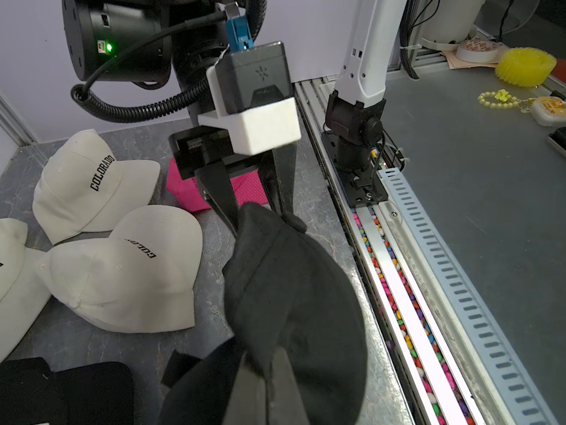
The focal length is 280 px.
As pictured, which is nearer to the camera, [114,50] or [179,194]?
[114,50]

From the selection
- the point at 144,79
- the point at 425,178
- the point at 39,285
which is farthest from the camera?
the point at 425,178

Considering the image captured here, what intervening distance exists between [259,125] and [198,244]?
36.7cm

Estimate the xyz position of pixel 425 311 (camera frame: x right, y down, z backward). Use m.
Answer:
(0.191, 0.125, -0.414)

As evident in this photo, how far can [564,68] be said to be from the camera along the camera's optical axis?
83.6cm

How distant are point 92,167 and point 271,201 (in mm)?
459

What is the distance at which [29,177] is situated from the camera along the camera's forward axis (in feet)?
1.928

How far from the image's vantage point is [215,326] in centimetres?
40.3

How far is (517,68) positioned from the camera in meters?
0.688

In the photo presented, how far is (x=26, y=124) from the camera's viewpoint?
0.661 meters

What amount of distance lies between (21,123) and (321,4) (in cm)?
78.6

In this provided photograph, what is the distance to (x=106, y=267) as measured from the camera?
0.363 metres

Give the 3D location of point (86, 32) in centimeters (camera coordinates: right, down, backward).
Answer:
(-11.3, -9.7, -15.1)

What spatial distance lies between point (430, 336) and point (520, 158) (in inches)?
15.42

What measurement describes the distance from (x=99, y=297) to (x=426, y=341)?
429 mm

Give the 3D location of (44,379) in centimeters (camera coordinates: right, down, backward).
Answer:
(-29.8, 19.5, -33.7)

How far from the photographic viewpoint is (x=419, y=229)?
0.490m

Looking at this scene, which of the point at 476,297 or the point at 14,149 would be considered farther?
the point at 14,149

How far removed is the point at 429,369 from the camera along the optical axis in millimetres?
373

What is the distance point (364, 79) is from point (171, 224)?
36.3cm

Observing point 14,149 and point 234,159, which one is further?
point 14,149

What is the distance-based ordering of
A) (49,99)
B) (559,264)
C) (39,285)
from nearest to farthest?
(39,285), (559,264), (49,99)

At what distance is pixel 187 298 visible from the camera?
0.416 m
